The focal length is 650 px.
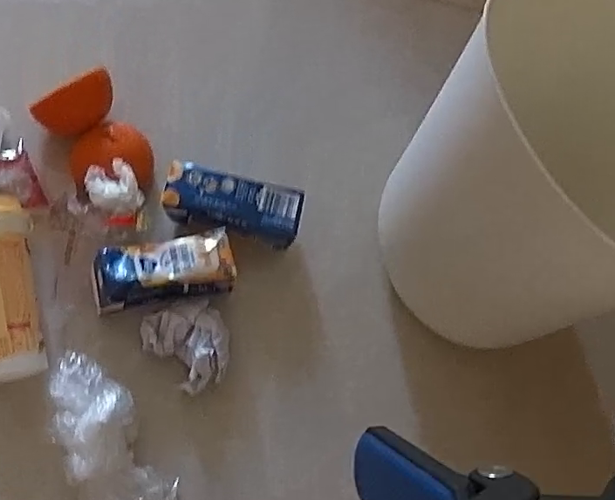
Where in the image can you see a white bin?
(563, 179)

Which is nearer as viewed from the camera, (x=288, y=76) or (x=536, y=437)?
(x=536, y=437)

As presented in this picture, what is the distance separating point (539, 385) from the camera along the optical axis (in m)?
0.609

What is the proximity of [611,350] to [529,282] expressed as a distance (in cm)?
29.8

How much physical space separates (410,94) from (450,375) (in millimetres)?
304

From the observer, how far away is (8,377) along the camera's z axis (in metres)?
0.446

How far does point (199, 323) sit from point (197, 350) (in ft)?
0.081

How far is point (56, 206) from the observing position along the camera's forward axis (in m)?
0.530

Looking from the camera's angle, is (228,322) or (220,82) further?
(220,82)

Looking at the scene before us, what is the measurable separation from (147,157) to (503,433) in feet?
1.363

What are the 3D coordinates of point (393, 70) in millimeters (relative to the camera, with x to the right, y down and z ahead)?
(102, -199, 707)

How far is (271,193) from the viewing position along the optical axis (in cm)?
54.4

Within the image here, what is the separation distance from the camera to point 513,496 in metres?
0.096

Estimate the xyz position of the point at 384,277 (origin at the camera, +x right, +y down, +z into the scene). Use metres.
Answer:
(0.072, 0.024, 0.604)

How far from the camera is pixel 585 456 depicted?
0.596m

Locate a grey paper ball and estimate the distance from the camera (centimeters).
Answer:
(190, 342), 50.2 centimeters

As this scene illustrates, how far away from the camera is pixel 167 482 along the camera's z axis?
47.6cm

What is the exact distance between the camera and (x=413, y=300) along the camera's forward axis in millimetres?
567

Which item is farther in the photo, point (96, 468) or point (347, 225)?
point (347, 225)
